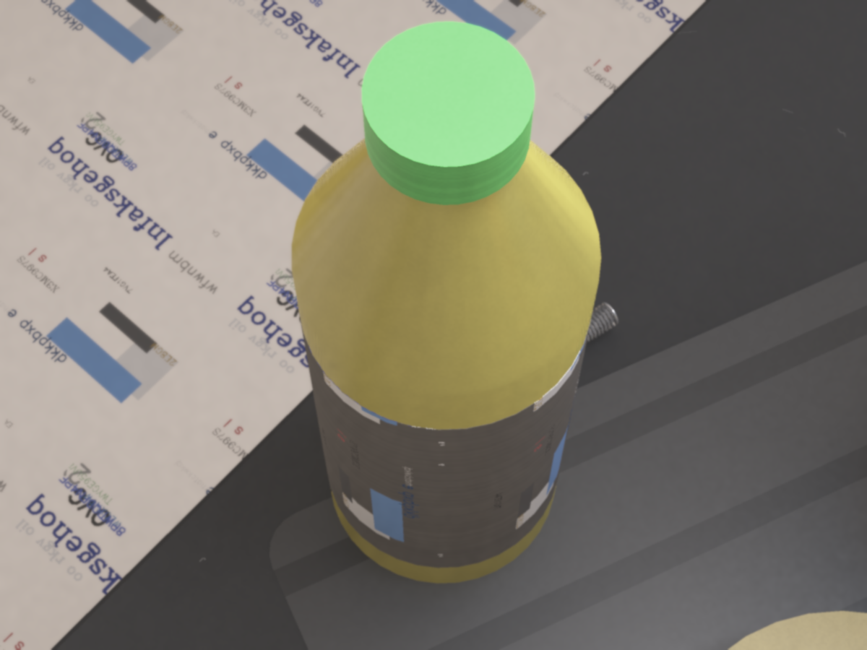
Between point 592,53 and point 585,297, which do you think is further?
point 592,53

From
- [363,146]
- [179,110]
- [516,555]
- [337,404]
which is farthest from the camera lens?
[179,110]

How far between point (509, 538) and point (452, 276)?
0.14 m

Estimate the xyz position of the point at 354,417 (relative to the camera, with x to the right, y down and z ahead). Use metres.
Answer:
(-0.017, 0.020, 0.339)

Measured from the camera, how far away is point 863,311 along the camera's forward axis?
46.6cm

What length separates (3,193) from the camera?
147.1 cm

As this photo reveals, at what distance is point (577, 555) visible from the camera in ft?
1.42

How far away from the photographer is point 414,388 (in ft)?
1.02

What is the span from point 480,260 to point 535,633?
0.17m

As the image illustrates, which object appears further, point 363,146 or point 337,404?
point 337,404

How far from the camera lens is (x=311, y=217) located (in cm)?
31.7

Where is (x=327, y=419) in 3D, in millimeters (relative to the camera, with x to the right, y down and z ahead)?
(-24, 22, 362)

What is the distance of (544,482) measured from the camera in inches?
15.46

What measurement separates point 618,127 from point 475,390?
206mm

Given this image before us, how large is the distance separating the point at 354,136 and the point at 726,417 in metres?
1.08

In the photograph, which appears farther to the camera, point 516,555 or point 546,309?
point 516,555

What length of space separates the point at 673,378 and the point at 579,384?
2.7 cm

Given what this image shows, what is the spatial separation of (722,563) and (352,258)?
0.596 feet

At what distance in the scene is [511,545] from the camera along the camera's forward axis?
419 mm

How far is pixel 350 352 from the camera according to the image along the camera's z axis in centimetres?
31.1

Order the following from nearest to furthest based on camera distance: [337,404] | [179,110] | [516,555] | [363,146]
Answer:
1. [363,146]
2. [337,404]
3. [516,555]
4. [179,110]

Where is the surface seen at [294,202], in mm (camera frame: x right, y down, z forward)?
(-130, -115, 1467)

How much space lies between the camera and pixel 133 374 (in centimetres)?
139.1
